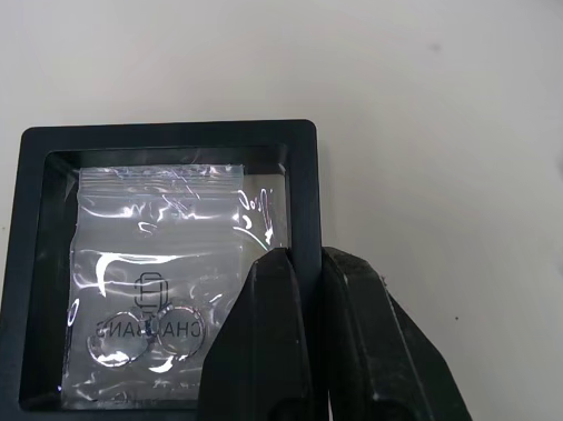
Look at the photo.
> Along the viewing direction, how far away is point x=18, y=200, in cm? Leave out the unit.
9.4
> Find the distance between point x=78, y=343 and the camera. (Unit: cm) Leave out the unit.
9.4
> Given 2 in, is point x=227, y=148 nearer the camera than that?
No.
